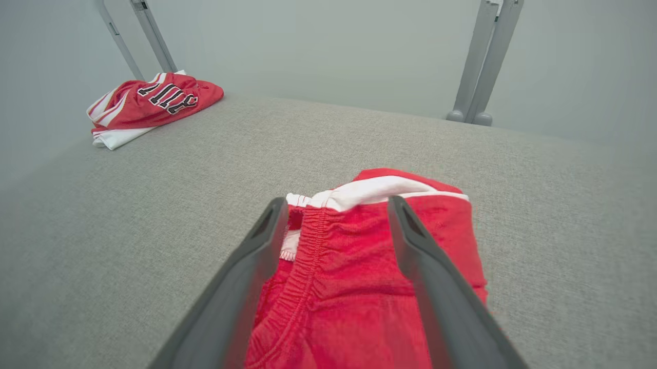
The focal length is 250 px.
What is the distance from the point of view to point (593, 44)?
0.443 meters

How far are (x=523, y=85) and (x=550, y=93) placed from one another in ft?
0.187

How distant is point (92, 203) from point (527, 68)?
78.1cm

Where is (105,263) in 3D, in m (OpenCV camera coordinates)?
(-0.211, 0.076, 0.232)

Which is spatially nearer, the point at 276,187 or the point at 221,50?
the point at 276,187

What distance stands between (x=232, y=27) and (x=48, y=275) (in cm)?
72.9

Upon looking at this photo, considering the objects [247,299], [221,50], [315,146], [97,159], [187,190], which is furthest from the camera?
[221,50]

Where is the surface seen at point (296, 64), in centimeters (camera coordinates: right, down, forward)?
(-8.9, -34.0, 71.8)

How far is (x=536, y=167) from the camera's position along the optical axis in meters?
0.275

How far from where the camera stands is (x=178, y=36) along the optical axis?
0.817 metres

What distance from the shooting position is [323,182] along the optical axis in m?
0.275

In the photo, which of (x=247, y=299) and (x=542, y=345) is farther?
(x=542, y=345)

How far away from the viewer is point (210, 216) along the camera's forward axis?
25.5 cm

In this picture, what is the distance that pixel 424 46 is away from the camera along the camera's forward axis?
560 millimetres

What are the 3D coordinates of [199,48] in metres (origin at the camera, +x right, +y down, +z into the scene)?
(-0.421, -0.445, 0.815)

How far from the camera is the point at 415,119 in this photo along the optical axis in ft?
1.267

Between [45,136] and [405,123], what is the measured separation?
894 mm

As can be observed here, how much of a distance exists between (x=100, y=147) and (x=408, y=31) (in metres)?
0.629

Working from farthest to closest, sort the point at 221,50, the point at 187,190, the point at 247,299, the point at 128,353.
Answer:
the point at 221,50, the point at 187,190, the point at 128,353, the point at 247,299

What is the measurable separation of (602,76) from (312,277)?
0.684 meters

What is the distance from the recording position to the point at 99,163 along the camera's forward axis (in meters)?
0.351

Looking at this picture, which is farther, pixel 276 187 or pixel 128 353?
pixel 276 187

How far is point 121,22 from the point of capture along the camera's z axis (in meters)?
0.755
